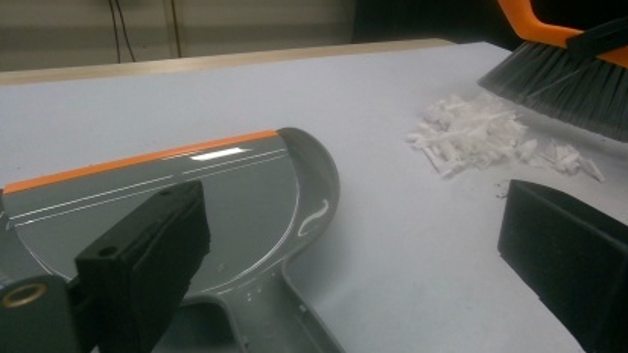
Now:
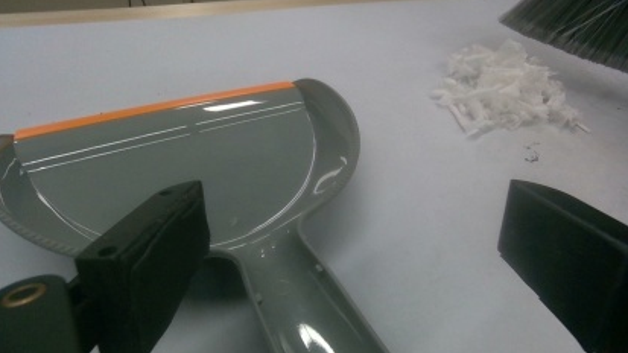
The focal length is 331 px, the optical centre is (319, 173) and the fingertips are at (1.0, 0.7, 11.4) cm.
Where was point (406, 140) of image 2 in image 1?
[384, 182]
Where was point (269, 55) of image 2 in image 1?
[254, 106]
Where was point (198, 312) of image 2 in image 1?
out of view
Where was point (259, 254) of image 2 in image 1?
[245, 298]
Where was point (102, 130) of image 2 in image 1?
[91, 181]
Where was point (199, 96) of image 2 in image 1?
[187, 146]
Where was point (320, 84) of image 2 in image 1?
[301, 132]
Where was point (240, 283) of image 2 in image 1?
[227, 327]
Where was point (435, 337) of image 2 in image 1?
out of view
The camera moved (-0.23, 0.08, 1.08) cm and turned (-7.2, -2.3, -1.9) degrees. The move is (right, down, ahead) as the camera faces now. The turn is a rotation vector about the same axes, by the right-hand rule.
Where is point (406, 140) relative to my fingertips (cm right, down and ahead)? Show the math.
In image 1: (384, 182)
Lens distortion: small
Without the rotation = (384, 182) rotated by (7.2, 2.3, 1.9) degrees = (399, 143)
Shift in x = 399 - 406 = -7 px, too small to triangulate
Depth by eye ≈ 23.5 cm
Right of the camera = (x - centre x) × depth / focal length = (406 - 319) × 23.5 / 331 = 6.2 cm
Down from the camera = (y - centre y) × depth / focal length = (140 - 173) × 23.5 / 331 = -2.3 cm
From the fingertips = (right, down, depth) - fingertips = (6.2, -2.3, 23.5) - (1.0, 0.7, 11.4) = (5.2, -3.0, 12.1) cm
Is that point where the fingertips would close? no
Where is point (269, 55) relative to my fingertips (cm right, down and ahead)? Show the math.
In image 1: (254, 106)
Lens distortion: small
Without the rotation = (254, 106) rotated by (7.2, 2.3, 1.9) degrees = (269, 60)
Shift in y = 60 - 55 = 5 px, too small to triangulate
Depth by eye ≈ 30.3 cm
Right of the camera = (x - centre x) × depth / focal length = (269 - 319) × 30.3 / 331 = -4.6 cm
Down from the camera = (y - centre y) × depth / focal length = (55 - 173) × 30.3 / 331 = -10.8 cm
From the fingertips = (right, down, depth) - fingertips = (-4.6, -10.8, 30.3) - (1.0, 0.7, 11.4) = (-5.6, -11.5, 18.9) cm
Is that point where the fingertips would close? no
